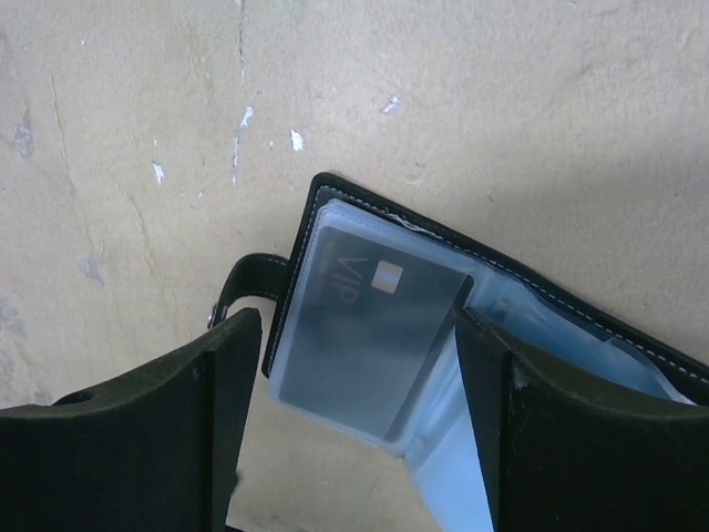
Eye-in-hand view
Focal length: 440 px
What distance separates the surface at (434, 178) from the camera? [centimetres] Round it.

14

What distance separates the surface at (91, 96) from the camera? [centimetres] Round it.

18

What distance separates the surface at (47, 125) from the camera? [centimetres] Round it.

20

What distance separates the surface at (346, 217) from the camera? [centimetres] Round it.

15

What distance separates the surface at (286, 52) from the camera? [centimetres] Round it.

14

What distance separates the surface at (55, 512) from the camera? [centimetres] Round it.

6

